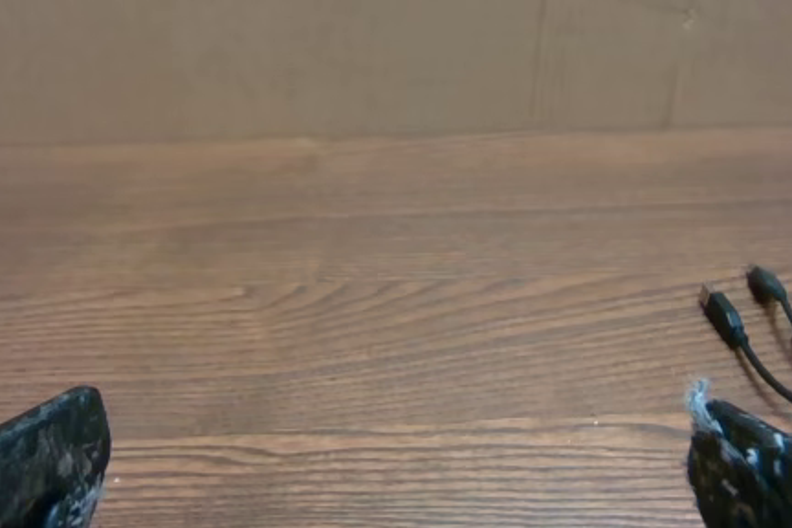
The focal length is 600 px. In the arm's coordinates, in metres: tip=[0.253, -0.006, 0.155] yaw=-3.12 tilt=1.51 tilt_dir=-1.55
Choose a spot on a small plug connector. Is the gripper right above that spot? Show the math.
Small plug connector: pixel (723, 314)
Going straight down, the gripper lands: below the image
Offset right in the image ≈ 0.186 m
Offset up in the image ≈ 0.212 m
Image right, in the arm's axes = (cos(yaw), sin(yaw)) = (cos(-3.12), sin(-3.12)) = (-1.000, -0.022)
Image up, in the arm's axes = (-sin(yaw), cos(yaw)) = (0.022, -1.000)
Move = offset right * image right + offset up * image up = 0.186 * (-1.000, -0.022) + 0.212 * (0.022, -1.000) = (-0.181, -0.216) m
Goal = tip + move = (0.253, -0.006) + (-0.181, -0.216) = (0.072, -0.222) m
Distance to move = sqrt((-0.181)^2 + (-0.216)^2) = 0.282 m
Lined up (within 0.02 m)? 0.282 >= 0.02, so no
